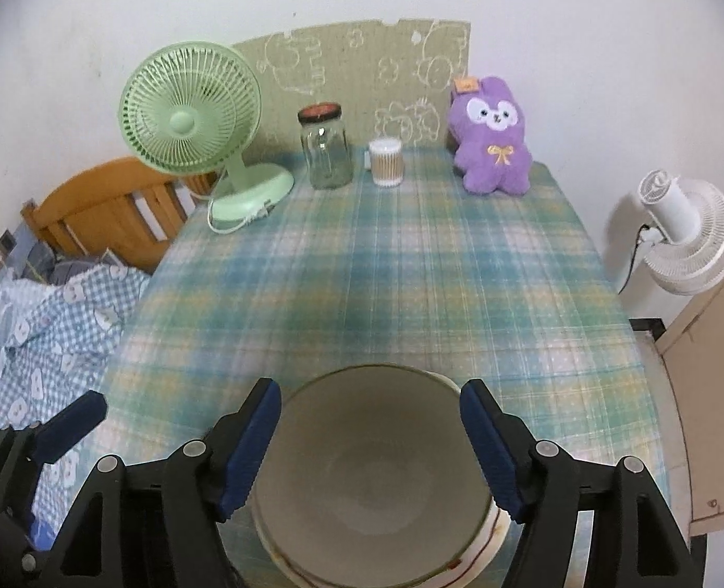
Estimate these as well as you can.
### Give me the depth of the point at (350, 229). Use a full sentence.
The distance from the camera to the point at (350, 229) comes out to 18.2 inches.

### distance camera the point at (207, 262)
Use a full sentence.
The distance from the camera to the point at (207, 262) comes out to 18.0 inches.

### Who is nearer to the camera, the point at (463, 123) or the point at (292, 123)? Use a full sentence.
Out of the point at (463, 123) and the point at (292, 123), closest to the camera is the point at (463, 123).

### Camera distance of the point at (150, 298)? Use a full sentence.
In this image, the depth of the point at (150, 298) is roughly 16.6 inches.

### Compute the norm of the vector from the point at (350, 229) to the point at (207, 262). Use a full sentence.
The distance from the point at (350, 229) to the point at (207, 262) is 8.9 inches.

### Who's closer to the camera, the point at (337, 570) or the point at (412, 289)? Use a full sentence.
Of the two, the point at (337, 570) and the point at (412, 289), the one nearest the camera is the point at (337, 570).

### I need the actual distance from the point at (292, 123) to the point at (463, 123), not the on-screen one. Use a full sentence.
Going straight from the point at (292, 123) to the point at (463, 123) covers 13.1 inches.

